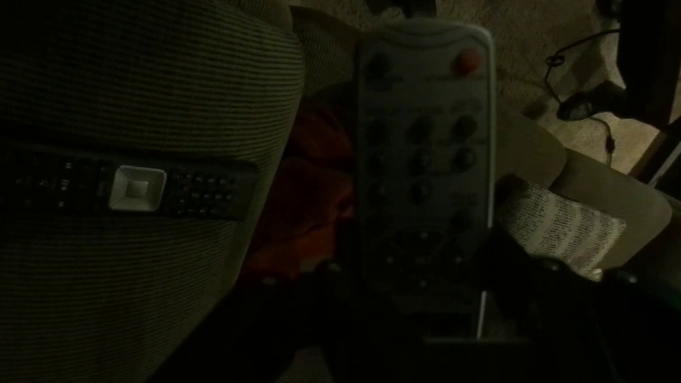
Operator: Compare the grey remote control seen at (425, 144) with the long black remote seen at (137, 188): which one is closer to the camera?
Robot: The grey remote control
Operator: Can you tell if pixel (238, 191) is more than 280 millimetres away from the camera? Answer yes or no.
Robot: Yes
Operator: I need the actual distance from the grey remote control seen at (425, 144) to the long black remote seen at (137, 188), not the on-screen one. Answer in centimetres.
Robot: 23.0 centimetres
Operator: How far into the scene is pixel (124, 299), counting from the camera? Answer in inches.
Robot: 14.1 inches
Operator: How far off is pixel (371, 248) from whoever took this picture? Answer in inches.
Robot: 5.9 inches
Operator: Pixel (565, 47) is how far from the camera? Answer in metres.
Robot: 1.389 metres
